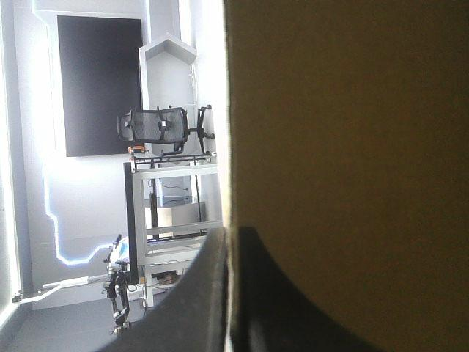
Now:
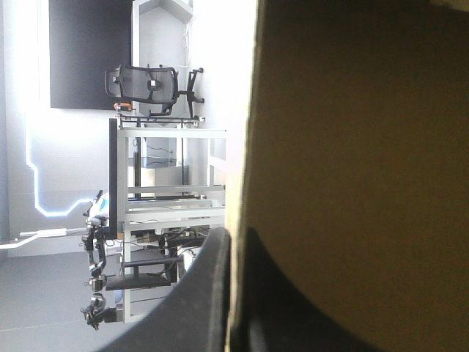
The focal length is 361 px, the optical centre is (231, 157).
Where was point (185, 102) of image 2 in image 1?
[196, 139]
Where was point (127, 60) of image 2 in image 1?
[137, 104]
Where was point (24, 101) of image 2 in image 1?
[41, 153]
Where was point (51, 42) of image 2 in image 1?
[65, 95]
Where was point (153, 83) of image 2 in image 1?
[164, 123]
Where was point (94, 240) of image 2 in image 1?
[116, 286]
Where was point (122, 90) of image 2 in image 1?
[135, 133]
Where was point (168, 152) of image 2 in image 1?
[183, 190]
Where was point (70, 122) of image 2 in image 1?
[86, 169]
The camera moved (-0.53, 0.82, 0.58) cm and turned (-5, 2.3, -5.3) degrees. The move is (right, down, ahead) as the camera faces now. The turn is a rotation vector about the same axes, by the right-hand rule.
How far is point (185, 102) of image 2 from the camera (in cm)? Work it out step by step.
Same point in image 1: (196, 139)
Lens distortion: small
Corrected for the turn = (196, 139) rotated by (5, -2.3, 5.3) degrees = (184, 103)
Shift in x = 184 − 185 = -1 px, too small to triangulate
Depth by eye ≈ 389.6 cm
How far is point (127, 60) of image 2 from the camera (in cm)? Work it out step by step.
Same point in image 1: (137, 104)
Lens distortion: small
Corrected for the turn = (137, 104) rotated by (5, -2.3, 5.3) degrees = (126, 61)
Shift in x = 126 − 127 = -1 px, too small to triangulate
Depth by eye ≈ 368.4 cm
